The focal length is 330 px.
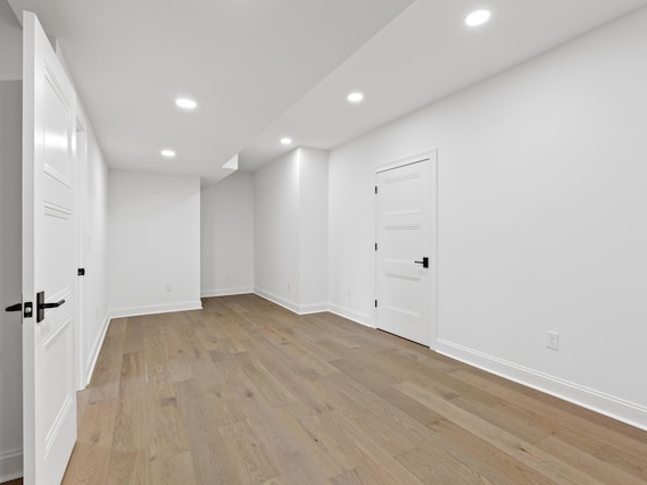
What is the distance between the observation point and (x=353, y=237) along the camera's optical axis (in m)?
4.73

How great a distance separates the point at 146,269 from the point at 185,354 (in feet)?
7.92

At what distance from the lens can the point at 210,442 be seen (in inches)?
75.9

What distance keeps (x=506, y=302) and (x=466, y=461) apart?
146 cm

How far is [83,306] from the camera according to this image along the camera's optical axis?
269 cm

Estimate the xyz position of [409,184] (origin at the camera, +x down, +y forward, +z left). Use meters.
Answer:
(-0.67, 3.75, -1.00)

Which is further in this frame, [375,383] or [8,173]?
[375,383]

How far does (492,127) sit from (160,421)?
3443mm

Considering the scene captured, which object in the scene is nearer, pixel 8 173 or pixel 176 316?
pixel 8 173

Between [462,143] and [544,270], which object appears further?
[462,143]

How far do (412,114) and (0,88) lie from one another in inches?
134

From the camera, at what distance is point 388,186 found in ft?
13.3

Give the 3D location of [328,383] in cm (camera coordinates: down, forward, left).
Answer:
(116, 269, -4)

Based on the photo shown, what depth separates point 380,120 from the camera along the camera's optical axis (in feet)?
12.9

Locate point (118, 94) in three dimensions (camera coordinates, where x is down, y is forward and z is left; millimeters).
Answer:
(-1086, 2417, 1503)

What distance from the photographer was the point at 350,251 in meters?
4.77

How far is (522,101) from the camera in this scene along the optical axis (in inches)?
104

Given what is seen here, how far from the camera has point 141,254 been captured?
5171 mm

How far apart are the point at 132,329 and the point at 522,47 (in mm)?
5100

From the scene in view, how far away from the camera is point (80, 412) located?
89.0 inches

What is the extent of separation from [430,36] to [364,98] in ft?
3.53

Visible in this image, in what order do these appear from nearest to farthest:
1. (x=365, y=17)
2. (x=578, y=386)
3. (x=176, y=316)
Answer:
(x=365, y=17)
(x=578, y=386)
(x=176, y=316)

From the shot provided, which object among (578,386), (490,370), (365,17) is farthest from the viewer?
(490,370)
